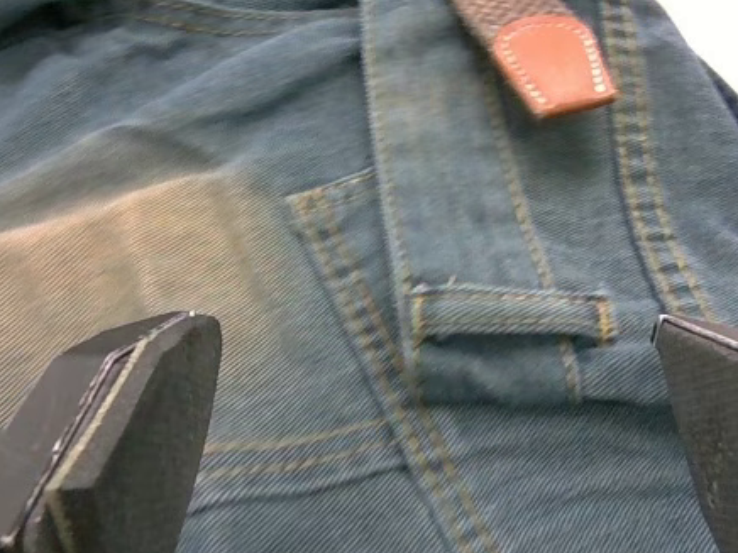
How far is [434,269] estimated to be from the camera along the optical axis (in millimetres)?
158

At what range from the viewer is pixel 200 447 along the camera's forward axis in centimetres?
10.2

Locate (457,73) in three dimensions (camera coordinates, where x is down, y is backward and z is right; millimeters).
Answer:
(-58, -191, 25)

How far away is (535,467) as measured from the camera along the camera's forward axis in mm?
148

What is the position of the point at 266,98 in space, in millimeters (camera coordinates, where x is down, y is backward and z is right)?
(-50, -192, -29)

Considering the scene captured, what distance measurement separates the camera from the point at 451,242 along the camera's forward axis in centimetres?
16.3

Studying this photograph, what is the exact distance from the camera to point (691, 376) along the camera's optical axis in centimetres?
9.4

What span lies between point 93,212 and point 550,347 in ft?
0.387

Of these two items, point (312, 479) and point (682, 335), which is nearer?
point (682, 335)

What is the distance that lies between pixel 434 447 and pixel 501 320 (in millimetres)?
33

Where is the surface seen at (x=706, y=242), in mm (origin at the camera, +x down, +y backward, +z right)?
(-9, -164, 85)

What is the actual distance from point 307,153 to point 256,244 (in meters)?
0.031

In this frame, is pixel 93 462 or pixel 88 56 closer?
pixel 93 462

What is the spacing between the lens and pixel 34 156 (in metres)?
0.189

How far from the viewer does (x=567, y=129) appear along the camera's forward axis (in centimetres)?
18.0

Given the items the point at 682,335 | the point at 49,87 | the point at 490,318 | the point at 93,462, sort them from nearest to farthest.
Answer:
the point at 93,462 → the point at 682,335 → the point at 490,318 → the point at 49,87

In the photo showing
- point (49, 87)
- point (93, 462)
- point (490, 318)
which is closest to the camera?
point (93, 462)

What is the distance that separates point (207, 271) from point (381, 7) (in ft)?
0.308

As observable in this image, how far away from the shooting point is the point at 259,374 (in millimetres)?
159

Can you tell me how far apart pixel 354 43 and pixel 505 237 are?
0.078 meters

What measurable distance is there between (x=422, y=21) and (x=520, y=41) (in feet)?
0.103

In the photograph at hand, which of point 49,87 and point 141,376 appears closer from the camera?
point 141,376

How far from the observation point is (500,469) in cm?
14.8
